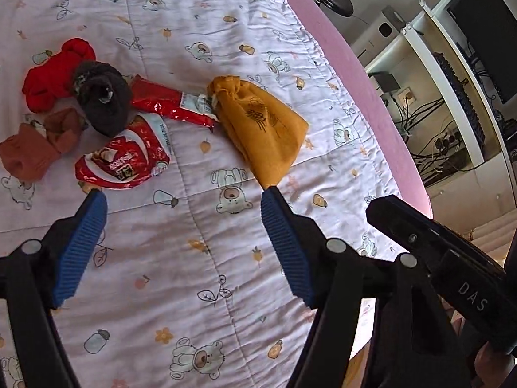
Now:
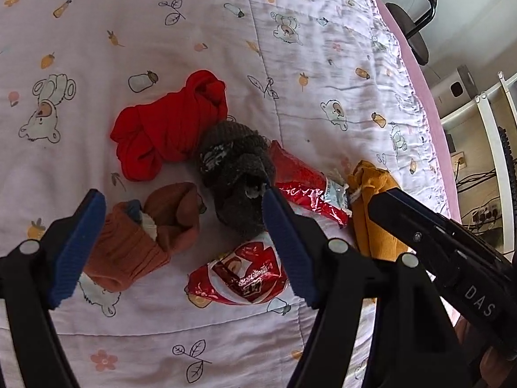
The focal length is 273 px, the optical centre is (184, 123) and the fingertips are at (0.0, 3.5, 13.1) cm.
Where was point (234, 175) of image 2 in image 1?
[86, 87]
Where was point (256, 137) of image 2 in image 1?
[105, 66]
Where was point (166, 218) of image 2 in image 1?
[54, 128]
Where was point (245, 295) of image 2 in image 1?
[119, 177]
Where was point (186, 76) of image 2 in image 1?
[62, 44]
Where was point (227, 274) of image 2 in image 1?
[100, 161]
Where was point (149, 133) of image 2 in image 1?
[42, 81]
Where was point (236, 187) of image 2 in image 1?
[91, 97]
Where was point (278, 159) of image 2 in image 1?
[136, 85]
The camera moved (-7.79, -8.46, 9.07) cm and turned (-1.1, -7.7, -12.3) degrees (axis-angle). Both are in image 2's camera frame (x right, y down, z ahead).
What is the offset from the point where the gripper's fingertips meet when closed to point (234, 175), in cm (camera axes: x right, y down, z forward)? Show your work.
In image 1: (86, 87)
Lens distortion: small
With the camera's turn undone = (86, 87) rotated by (1.1, 7.7, 12.3) degrees = (135, 67)
Parallax in y = 67 - 175 = -108 px
Pixels from centre = 67 - 123 = -56 px
Depth = (focal length * move down - pixels from centre * move ahead) / parallax = (273 * (-8.46) - (-56) * 9.07) / (-108) = (-2309.58 - (-507.92)) / (-108) = -1801.66 / (-108) = 16.7 cm
Right of the camera = (x - centre x) * depth / focal length = (234 - 184) * 16.7 / 273 = 3.1 cm
Down from the camera = (y - centre y) * depth / focal length = (175 - 123) * 16.7 / 273 = 3.2 cm
Offset = (right, down, depth) - fingertips = (3.1, 3.2, 16.7) - (0.0, 3.5, 13.1) = (3.1, -0.3, 3.6) cm
Is that point where the fingertips would close? no
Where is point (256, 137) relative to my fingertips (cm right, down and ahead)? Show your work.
In image 1: (105, 66)
Lens distortion: small
With the camera's turn undone = (105, 66) rotated by (1.1, 7.7, 12.3) degrees = (157, 51)
Parallax in x = 157 - 256 = -99 px
Pixels from centre = 157 - 184 = -27 px
Depth = (focal length * move right - pixels from centre * move ahead) / parallax = (273 * (-7.79) - (-27) * 9.07) / (-99) = (-2126.67 - (-244.89)) / (-99) = -1881.78 / (-99) = 19.0 cm
Right of the camera ~ 5.2 cm
Down from the camera ~ 1.0 cm
Offset = (right, down, depth) - fingertips = (5.2, 1.0, 19.0) - (0.0, 3.5, 13.1) = (5.2, -2.5, 5.9) cm
Is that point where the fingertips would close? no
